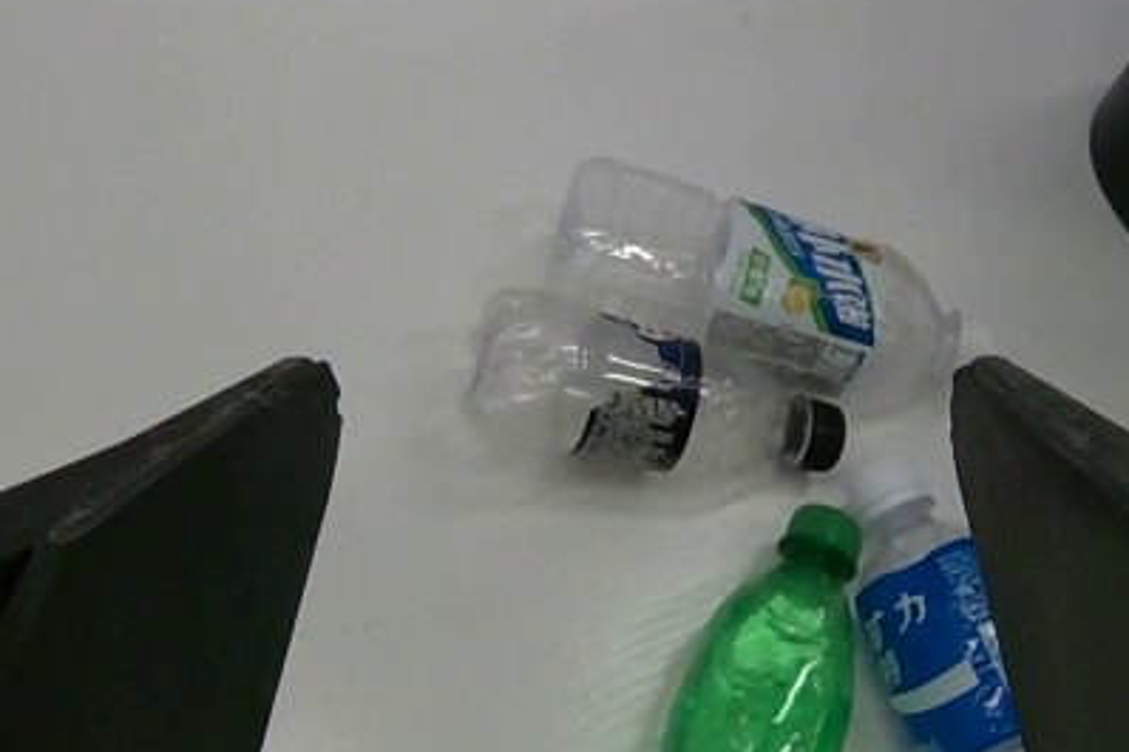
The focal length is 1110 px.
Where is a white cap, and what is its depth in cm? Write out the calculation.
Location: (880, 486)
Endpoints: (845, 501), (913, 473)
Span in pixels = sqrt((913 - 845)**2 + (501 - 473)**2) = 74 px
Real span ~ 2.9 cm
Distance = focal length * real span / span in pixels = 1110 * 2.9 / 74 = 43.5 cm
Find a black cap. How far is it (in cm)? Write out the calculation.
Location: (815, 424)
Endpoints: (807, 469), (821, 402)
Span in pixels = sqrt((821 - 807)**2 + (469 - 402)**2) = 68 px
Real span ~ 2.8 cm
Distance = focal length * real span / span in pixels = 1110 * 2.8 / 68 = 45.7 cm
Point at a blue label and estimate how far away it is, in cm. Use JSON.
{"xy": [923, 614], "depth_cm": 39.8}
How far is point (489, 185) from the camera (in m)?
0.522
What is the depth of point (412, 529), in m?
0.423
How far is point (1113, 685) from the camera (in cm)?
9.7
